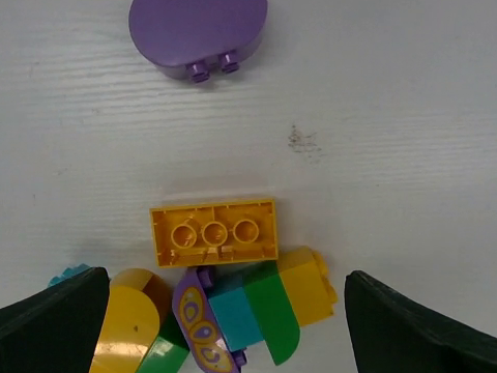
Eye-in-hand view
Tap the yellow brick near (312, 279) on its right side, camera view. Does the yellow brick near (312, 279) end up farther or closer, relative to the orange flat brick near (213, 232)?
Answer:
Closer.
To swap the purple rounded brick near (198, 23) and the yellow brick near (312, 279), which way should someone at the camera slide the yellow brick near (312, 279), left or right?
Answer:
Left.
